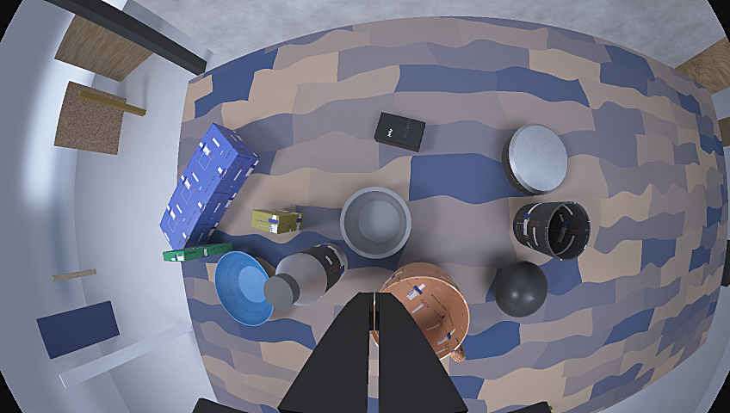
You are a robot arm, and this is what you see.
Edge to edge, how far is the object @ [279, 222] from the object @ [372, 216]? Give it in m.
around 0.061 m
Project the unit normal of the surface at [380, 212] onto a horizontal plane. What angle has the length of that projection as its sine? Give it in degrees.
around 0 degrees
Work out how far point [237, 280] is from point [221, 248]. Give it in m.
around 0.059 m
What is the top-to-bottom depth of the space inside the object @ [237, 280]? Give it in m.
around 0.029 m
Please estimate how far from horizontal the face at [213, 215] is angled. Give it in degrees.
around 90 degrees
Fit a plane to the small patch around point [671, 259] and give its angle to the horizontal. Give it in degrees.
around 0 degrees
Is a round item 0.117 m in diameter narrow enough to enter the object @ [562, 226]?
no
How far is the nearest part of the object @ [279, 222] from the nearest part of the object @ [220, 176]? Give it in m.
around 0.076 m
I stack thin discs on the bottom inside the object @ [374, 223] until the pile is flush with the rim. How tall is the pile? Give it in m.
around 0.029 m
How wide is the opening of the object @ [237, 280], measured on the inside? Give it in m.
around 0.111 m
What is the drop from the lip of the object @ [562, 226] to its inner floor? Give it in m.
around 0.082 m
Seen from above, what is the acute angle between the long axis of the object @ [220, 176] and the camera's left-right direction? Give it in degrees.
around 48 degrees
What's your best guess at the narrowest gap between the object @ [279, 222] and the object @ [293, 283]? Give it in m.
around 0.030 m
